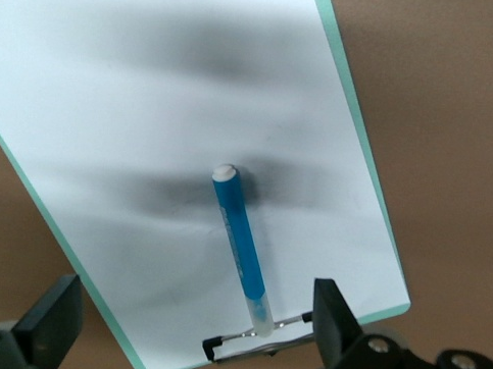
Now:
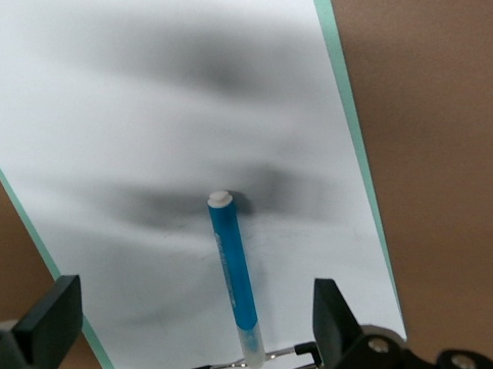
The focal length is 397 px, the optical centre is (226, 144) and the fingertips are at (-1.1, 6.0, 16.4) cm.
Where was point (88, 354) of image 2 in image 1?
[104, 334]
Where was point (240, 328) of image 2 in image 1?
[248, 298]
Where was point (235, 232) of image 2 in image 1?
[240, 205]
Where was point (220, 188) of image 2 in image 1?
[224, 163]
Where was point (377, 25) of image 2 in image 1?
[376, 15]
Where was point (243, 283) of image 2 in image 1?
[250, 255]
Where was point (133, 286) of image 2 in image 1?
[146, 266]
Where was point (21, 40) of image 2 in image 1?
[26, 27]
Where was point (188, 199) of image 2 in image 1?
[195, 182]
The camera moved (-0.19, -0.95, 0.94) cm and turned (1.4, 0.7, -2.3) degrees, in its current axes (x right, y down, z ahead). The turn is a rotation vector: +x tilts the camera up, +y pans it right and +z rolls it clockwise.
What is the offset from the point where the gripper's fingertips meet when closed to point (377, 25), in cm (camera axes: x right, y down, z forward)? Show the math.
Same point in image 1: (376, 15)
Lens distortion: small
Without the rotation = (376, 15) rotated by (-1.4, -0.7, 2.3) degrees = (374, 32)
Parallax in y = 32 - 25 = 7 px, too small to triangulate
Estimated depth ~ 21.6 cm
Right of the camera = (x - centre x) * depth / focal length = (377 - 226) * 21.6 / 397 = 8.2 cm
Down from the camera = (y - centre y) * depth / focal length = (25 - 144) * 21.6 / 397 = -6.5 cm
From the fingertips = (right, down, depth) - fingertips = (8.2, -6.5, 21.6) - (-1.1, 6.0, 16.4) = (9.3, -12.5, 5.2) cm
Would closing now pinch that exact spot? no
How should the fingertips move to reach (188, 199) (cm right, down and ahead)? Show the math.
Same point in image 1: (195, 182)
Lens distortion: small
Without the rotation = (195, 182) rotated by (-1.4, -0.7, 2.3) degrees = (188, 190)
Parallax in y = 190 - 199 = -9 px, too small to triangulate
Estimated depth ~ 25.0 cm
Right of the camera = (x - centre x) * depth / focal length = (188 - 226) * 25.0 / 397 = -2.4 cm
Down from the camera = (y - centre y) * depth / focal length = (199 - 144) * 25.0 / 397 = 3.5 cm
From the fingertips = (right, down, depth) - fingertips = (-2.4, 3.5, 25.0) - (-1.1, 6.0, 16.4) = (-1.3, -2.5, 8.6) cm
Would closing now pinch that exact spot? no
